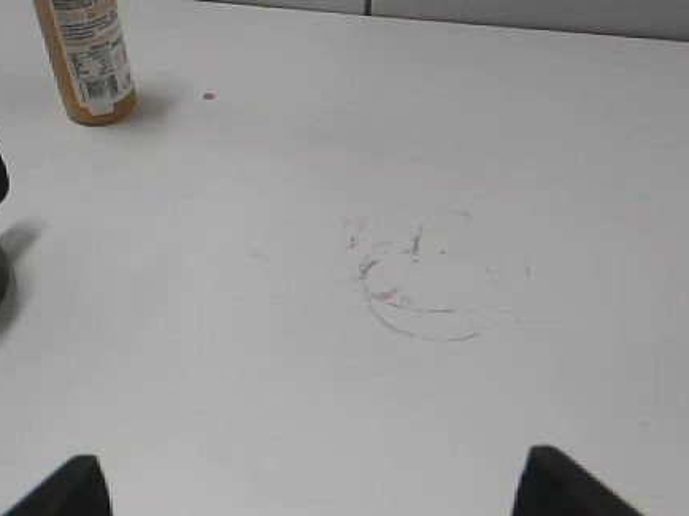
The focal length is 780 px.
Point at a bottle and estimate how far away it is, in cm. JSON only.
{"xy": [83, 30], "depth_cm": 49.4}
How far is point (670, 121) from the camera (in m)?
0.534
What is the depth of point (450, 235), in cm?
46.7
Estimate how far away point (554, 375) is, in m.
0.399
